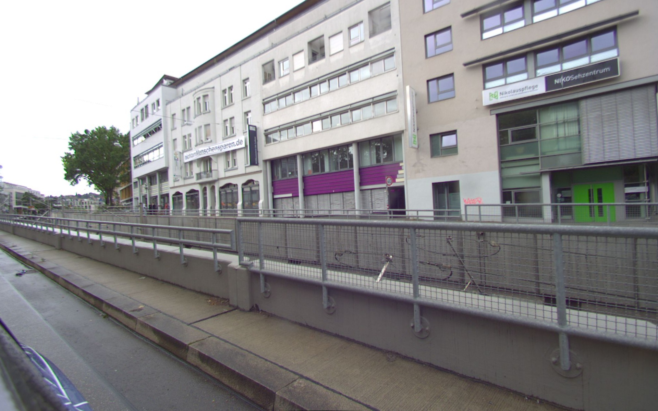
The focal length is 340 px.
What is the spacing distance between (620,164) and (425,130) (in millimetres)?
10594

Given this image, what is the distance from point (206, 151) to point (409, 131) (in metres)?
26.1

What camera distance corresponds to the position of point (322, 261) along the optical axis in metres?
14.3

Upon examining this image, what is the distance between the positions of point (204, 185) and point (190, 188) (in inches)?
135

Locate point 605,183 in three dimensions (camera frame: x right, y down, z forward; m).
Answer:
(15.43, -1.10, 18.74)

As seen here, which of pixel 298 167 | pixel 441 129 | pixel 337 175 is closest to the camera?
pixel 441 129

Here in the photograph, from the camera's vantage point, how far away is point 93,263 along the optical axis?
8139 millimetres

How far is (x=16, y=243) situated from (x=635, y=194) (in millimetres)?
29195

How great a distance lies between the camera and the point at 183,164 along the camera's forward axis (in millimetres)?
45356

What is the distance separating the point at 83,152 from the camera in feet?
221

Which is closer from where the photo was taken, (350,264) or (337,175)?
(350,264)

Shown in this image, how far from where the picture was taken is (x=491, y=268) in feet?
32.4

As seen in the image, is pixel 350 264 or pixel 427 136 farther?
pixel 427 136

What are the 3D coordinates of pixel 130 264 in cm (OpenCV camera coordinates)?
(-391, 118, 691)

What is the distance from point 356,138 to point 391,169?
3.67 m

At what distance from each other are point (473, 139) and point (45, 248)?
71.7 feet

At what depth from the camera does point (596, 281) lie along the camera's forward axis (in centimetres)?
836

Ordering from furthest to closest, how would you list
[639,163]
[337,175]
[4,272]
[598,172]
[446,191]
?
[337,175] > [446,191] > [598,172] > [639,163] > [4,272]

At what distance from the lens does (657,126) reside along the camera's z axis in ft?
53.3

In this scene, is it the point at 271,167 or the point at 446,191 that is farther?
the point at 271,167

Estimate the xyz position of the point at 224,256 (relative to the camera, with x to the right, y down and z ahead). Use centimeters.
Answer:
(-559, 286, 1918)

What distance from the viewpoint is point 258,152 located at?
1375 inches

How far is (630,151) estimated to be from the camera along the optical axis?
1691 centimetres
